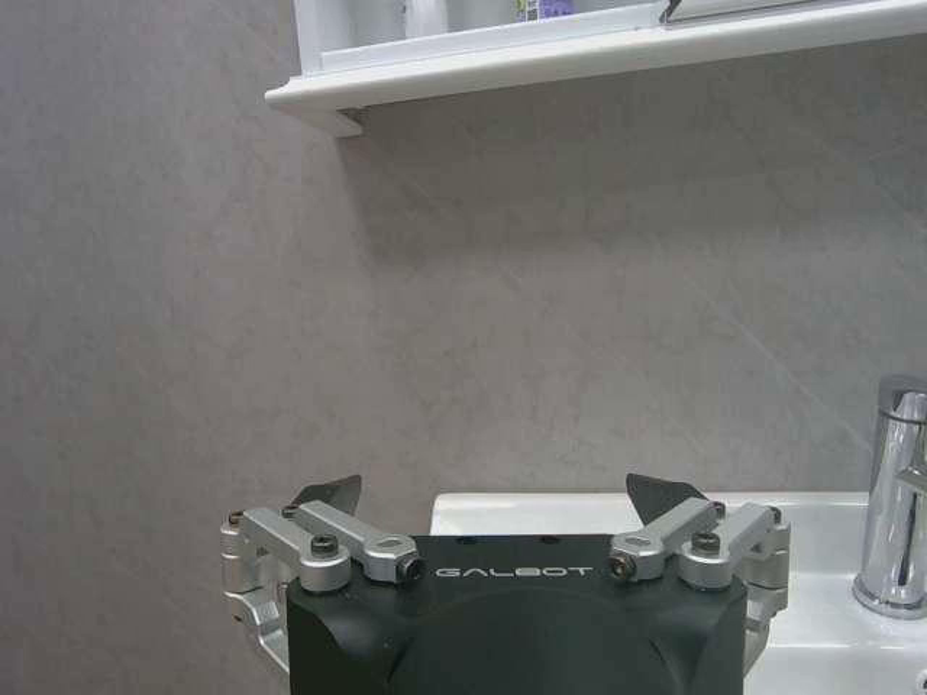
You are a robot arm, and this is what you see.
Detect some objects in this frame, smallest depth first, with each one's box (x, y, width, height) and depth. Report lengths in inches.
- white sink: [432, 492, 495, 203]; 17.2 in
- white wall cabinet: [265, 0, 662, 136]; 17.3 in
- chrome faucet: [853, 375, 74, 245]; 18.0 in

